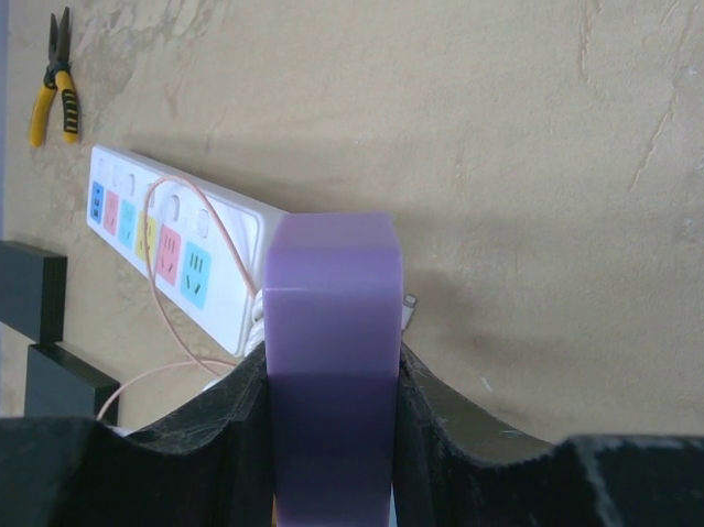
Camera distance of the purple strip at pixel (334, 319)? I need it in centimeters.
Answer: The purple strip at pixel (334, 319) sits about 10.7 centimeters away.
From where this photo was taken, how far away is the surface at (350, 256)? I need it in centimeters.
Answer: Approximately 10.7 centimeters.
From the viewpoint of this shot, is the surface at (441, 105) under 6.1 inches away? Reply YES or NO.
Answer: NO
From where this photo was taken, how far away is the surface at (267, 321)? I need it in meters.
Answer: About 0.108 meters from the camera.
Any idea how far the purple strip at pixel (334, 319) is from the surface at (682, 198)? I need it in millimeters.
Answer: ~187 millimeters
